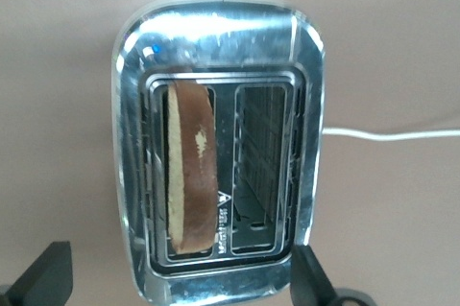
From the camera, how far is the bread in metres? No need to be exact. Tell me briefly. It's roughly 0.20 m from the lens.
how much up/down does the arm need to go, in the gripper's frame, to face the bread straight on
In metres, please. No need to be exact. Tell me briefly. 0.04 m up.
